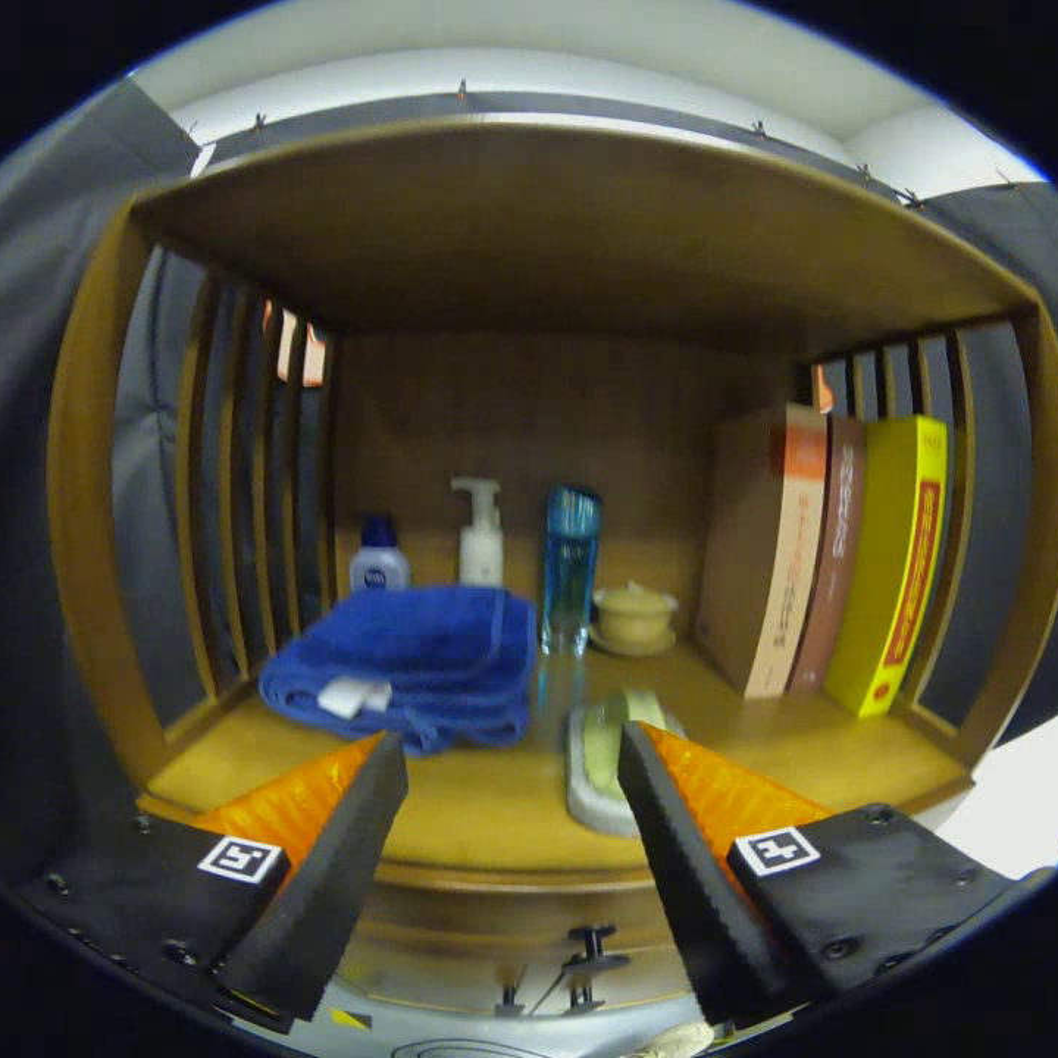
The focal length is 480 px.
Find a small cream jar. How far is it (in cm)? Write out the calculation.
Pixel: (635, 617)
Opposite edges: (597, 618), (674, 622)
Size in the image = sqrt((674 - 597)**2 + (622 - 618)**2) = 77 px
Real size ~ 7.6 cm
Distance from the camera = focal length * real size / size in the image = 480 * 7.6 / 77 = 47.4 cm
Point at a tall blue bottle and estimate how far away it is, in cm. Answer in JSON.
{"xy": [570, 566], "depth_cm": 45.8}
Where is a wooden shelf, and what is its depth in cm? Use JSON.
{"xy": [565, 221], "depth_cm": 21.5}
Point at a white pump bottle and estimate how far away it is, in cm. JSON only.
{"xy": [479, 537], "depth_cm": 47.4}
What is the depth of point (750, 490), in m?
0.39
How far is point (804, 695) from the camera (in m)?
0.35
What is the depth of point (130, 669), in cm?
19.9
